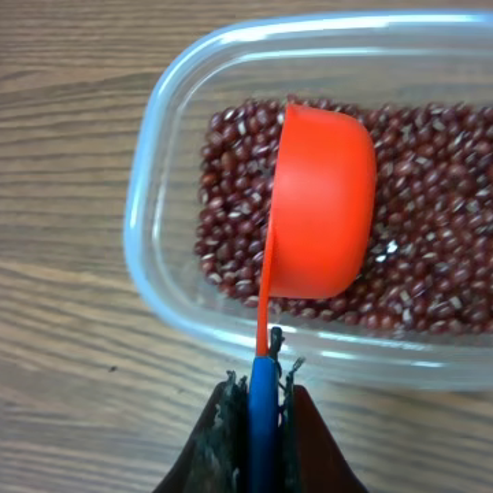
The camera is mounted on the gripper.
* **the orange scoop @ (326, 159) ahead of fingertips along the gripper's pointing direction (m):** 0.051
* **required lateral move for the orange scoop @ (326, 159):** right
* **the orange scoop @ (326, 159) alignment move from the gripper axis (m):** right 0.014, then up 0.041
